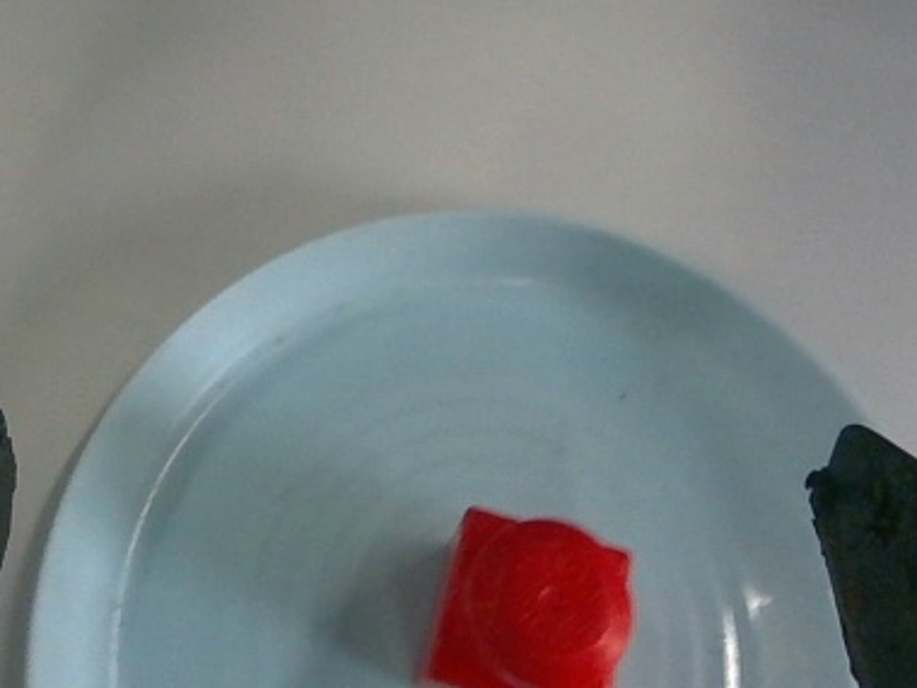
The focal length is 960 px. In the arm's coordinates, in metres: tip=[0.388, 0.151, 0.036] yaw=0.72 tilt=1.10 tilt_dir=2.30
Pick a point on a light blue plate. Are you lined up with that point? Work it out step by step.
Light blue plate: pixel (339, 450)
Where the gripper would land if it went straight down: (377, 635)
Offset right in the picture: about -0.009 m
Offset up in the picture: about 0.038 m
Picture right, in the arm's axes = (cos(yaw), sin(yaw)) = (cos(0.72), sin(0.72)) = (0.752, 0.659)
Picture up, in the arm's axes = (-sin(yaw), cos(yaw)) = (-0.659, 0.752)
Move = offset right * picture right + offset up * picture up = -0.009 * (0.752, 0.659) + 0.038 * (-0.659, 0.752) = (-0.032, 0.023) m
New position = tip + move = (0.388, 0.151) + (-0.032, 0.023) = (0.356, 0.174) m
Distance to move = sqrt((-0.032)^2 + 0.023^2) = 0.039 m
Lined up (within 0.02 m)? 0.039 >= 0.02, so no
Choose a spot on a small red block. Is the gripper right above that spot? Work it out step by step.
Small red block: pixel (529, 616)
Where the gripper would land if it went straight down: (377, 635)
Offset right in the picture: about 0.023 m
Offset up in the picture: about -0.006 m
Picture right, in the arm's axes = (cos(yaw), sin(yaw)) = (cos(0.72), sin(0.72)) = (0.752, 0.659)
Picture up, in the arm's axes = (-sin(yaw), cos(yaw)) = (-0.659, 0.752)
Move = offset right * picture right + offset up * picture up = 0.023 * (0.752, 0.659) + (-0.006) * (-0.659, 0.752) = (0.021, 0.011) m
New position = tip + move = (0.388, 0.151) + (0.021, 0.011) = (0.409, 0.162) m
Distance to move = sqrt(0.021^2 + 0.011^2) = 0.024 m
Lined up (within 0.02 m)? 0.024 >= 0.02, so no
